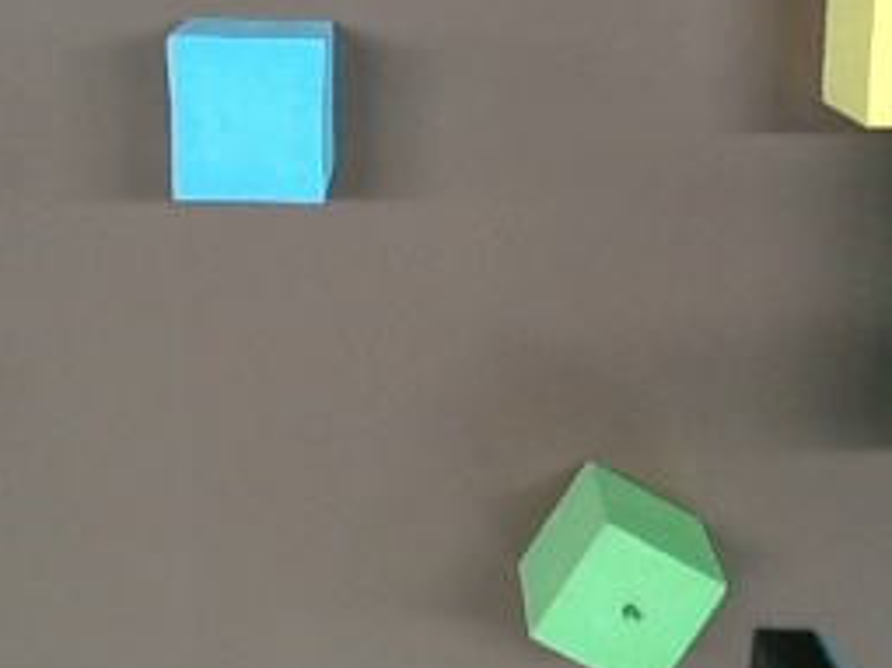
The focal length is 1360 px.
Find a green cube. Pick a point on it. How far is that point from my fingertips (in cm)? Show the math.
Where the fingertips would meet: pixel (363, 659), depth ≈ 16.4 cm
Green cube: pixel (620, 571), depth ≈ 54.9 cm
Ahead = object depth - fingertip depth = 54.9 - 16.4 = 38.5 cm
Right of the fingertips ≈ 7.9 cm
Down from the fingertips ≈ 10.5 cm
Total distance = √(ahead² + right² + down²) = √(38.5² + 7.9² + 10.5²) = 40.7 cm
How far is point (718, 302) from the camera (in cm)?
58.8
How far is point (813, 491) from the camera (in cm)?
60.9
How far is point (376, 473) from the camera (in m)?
0.602
